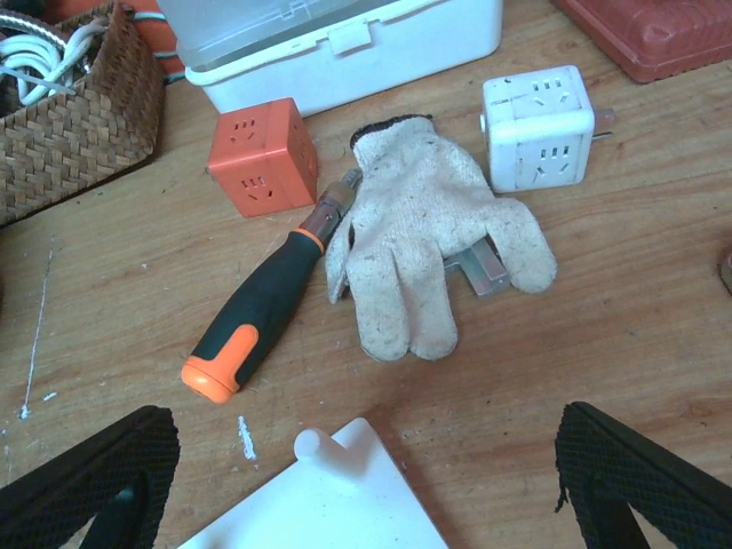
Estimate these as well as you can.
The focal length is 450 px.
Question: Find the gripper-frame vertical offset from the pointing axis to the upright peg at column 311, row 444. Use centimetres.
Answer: down: 6 cm

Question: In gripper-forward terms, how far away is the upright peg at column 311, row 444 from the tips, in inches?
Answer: 2 in

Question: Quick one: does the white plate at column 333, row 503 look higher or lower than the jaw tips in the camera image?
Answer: lower

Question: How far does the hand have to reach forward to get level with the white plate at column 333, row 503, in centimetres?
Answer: 7 cm

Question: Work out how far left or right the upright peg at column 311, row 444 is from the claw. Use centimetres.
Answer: left: 2 cm

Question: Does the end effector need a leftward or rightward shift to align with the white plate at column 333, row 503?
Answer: left

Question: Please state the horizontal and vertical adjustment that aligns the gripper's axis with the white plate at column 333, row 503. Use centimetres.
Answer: left: 2 cm, down: 12 cm

